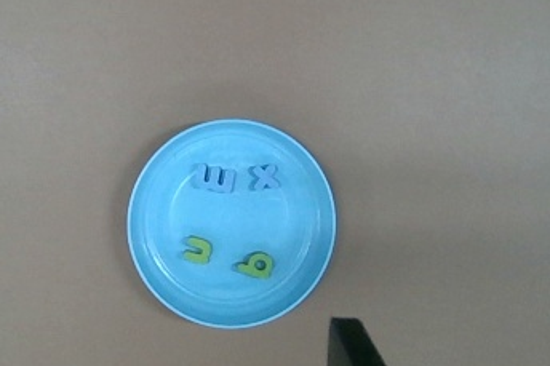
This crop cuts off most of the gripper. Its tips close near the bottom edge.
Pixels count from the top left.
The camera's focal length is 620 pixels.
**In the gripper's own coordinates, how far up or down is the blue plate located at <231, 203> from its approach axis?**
6.0 centimeters down.

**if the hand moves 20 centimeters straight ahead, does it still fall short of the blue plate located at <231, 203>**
Yes.

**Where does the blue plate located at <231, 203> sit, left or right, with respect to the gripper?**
right

